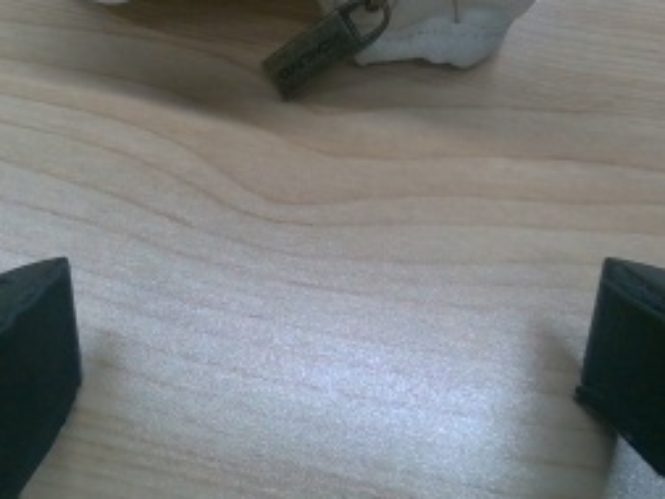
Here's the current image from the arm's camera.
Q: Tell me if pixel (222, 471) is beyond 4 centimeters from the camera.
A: Yes
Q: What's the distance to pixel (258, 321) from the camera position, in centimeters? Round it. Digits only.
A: 10
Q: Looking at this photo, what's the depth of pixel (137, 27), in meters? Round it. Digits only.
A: 0.14
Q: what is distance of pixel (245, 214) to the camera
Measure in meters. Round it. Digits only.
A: 0.11
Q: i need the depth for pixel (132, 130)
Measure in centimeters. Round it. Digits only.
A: 12
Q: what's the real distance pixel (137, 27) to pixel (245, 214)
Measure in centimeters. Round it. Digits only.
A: 6
